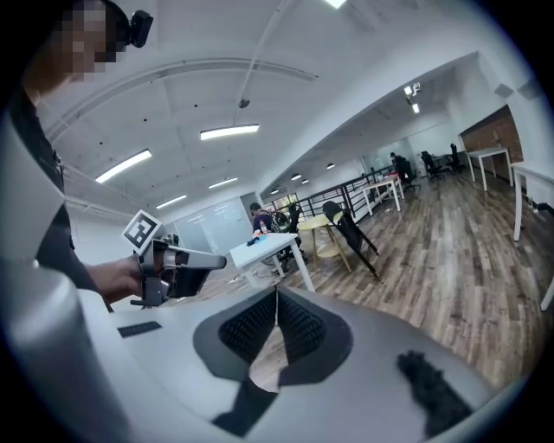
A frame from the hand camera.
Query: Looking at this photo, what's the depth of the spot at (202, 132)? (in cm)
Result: 186 cm
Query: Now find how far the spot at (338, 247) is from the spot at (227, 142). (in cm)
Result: 432 cm
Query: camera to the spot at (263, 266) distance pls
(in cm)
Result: 269 cm
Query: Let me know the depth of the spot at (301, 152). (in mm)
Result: 3322 mm
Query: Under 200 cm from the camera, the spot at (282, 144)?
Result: nope
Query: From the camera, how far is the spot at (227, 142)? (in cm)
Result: 365 cm
